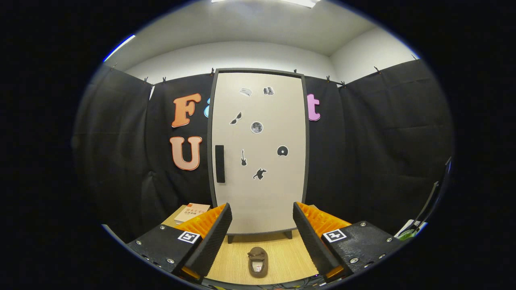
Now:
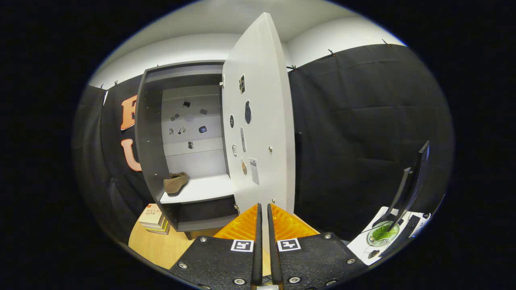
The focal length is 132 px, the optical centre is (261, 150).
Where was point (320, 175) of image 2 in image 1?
[364, 192]
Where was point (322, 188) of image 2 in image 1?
[363, 204]
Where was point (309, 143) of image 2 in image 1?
[358, 160]
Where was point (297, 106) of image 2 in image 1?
[349, 124]
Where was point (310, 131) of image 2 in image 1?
[360, 149]
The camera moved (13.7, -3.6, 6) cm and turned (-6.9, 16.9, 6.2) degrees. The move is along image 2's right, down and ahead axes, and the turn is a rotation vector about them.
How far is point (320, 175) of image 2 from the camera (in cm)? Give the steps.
Match in image 1: (364, 192)
Lens distortion: too large to triangulate
Depth by eye ~ 104.8 cm
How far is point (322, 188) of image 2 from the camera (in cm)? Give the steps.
Match in image 1: (363, 204)
Lens distortion: too large to triangulate
Depth by eye ~ 104.4 cm
